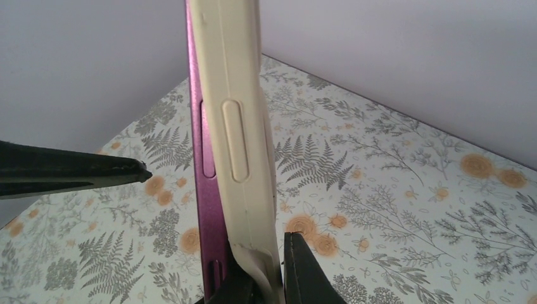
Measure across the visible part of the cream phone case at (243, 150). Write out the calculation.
Physical size ≈ 1.3 cm
Opposite edges: (214, 154), (272, 148)
Apparent size = √((272 - 214)² + (154 - 148)²) = 58 px
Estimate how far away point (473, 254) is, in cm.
32.5
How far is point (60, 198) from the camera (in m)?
0.554
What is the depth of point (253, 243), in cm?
6.5
